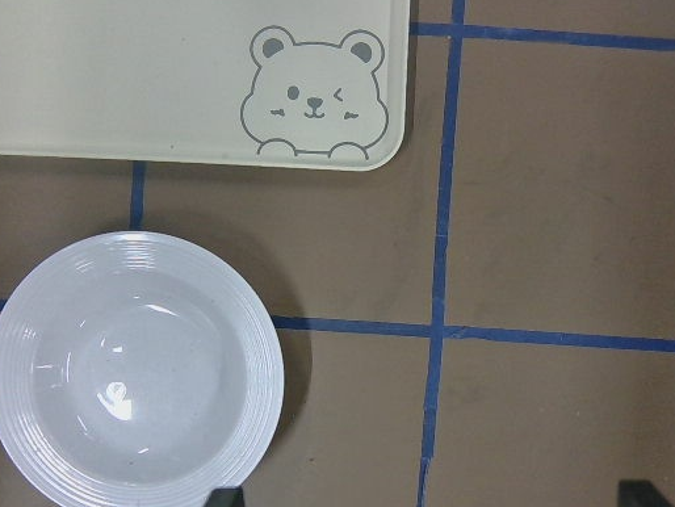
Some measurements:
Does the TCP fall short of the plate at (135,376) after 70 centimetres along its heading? no
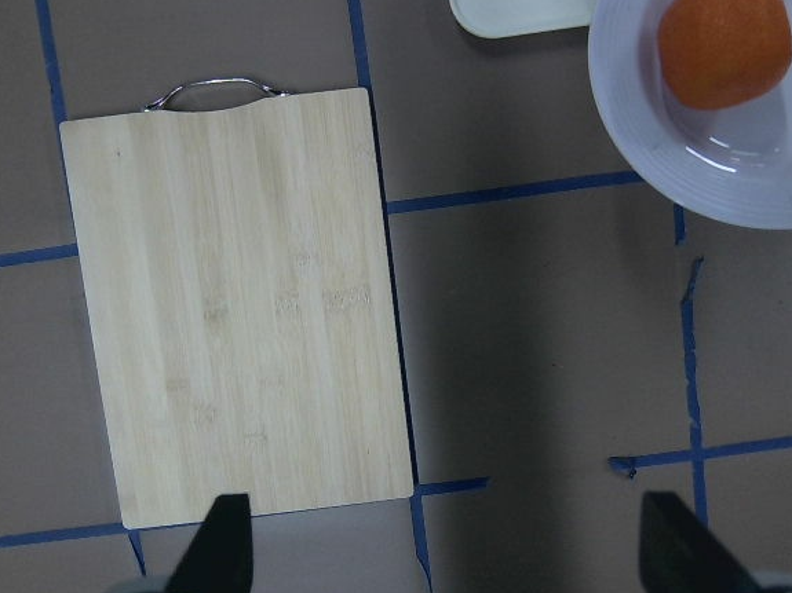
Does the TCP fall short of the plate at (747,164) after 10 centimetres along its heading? yes
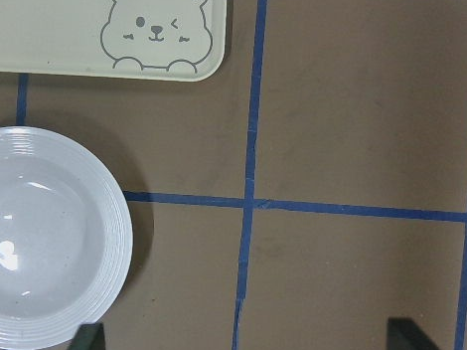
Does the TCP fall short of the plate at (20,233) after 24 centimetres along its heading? yes
